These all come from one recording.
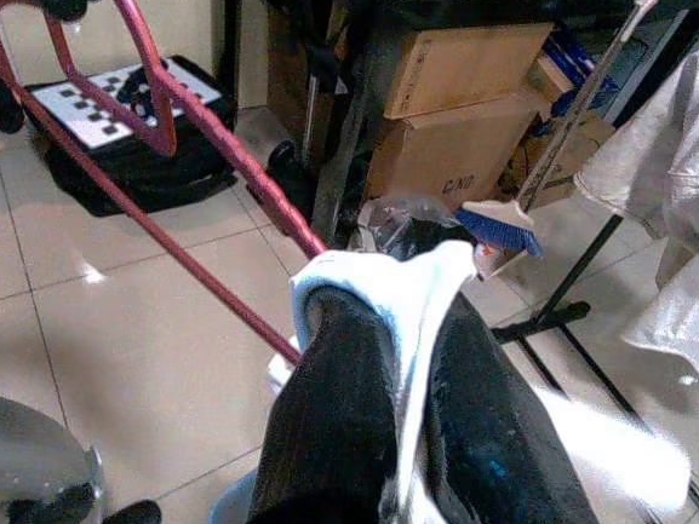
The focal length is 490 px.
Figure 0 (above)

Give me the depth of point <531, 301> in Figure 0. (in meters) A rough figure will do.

1.3 m.

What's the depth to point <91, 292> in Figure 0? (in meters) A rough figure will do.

Roughly 1.1 m from the viewpoint.

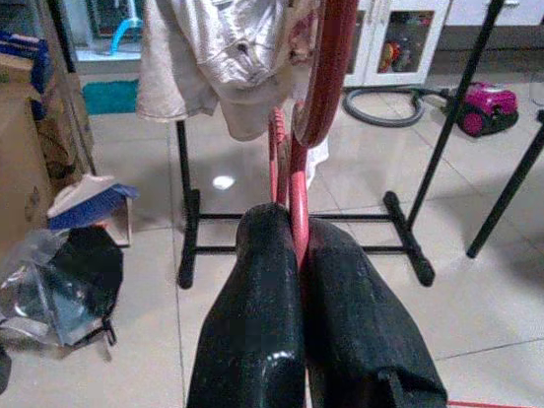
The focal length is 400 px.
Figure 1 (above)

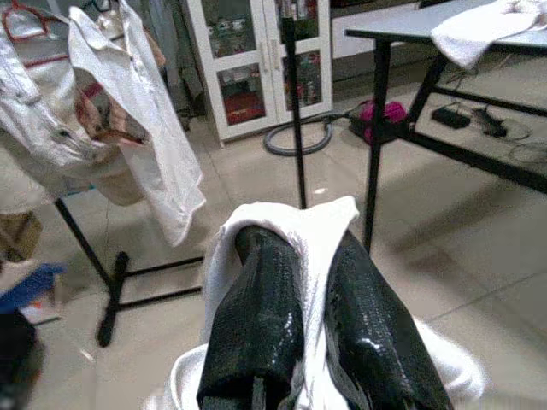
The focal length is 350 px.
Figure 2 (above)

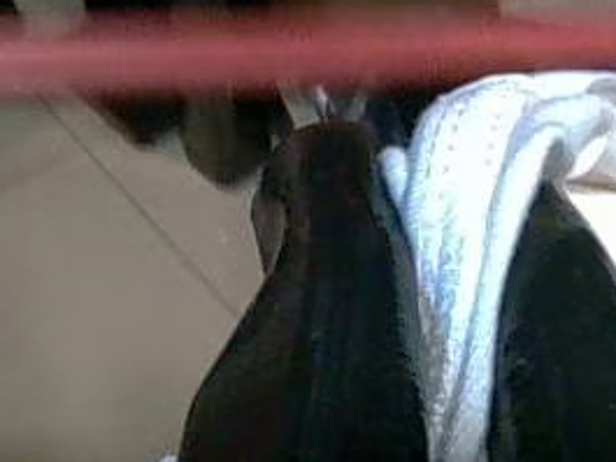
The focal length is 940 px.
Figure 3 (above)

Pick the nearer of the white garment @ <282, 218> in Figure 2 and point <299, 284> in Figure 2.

Point <299, 284> in Figure 2 is the nearer one.

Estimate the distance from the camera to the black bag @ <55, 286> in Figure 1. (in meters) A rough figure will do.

It's roughly 0.9 m from the lens.

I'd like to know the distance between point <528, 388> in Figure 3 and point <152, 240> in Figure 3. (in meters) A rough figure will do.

Around 1.0 m.

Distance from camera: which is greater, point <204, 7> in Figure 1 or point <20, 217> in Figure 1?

The farther one is point <20, 217> in Figure 1.

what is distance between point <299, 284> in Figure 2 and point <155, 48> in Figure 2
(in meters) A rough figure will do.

Approximately 1.0 m.

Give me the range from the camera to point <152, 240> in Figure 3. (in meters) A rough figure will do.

1.1 m or so.

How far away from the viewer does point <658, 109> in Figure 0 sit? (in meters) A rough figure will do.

I'd estimate 0.8 m.

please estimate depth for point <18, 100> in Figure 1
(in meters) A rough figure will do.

1.0 m, roughly.

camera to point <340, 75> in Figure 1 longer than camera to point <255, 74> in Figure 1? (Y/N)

N.

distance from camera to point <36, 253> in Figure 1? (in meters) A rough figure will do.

0.9 m.

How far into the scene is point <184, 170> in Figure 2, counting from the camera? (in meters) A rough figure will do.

It's 1.0 m away.

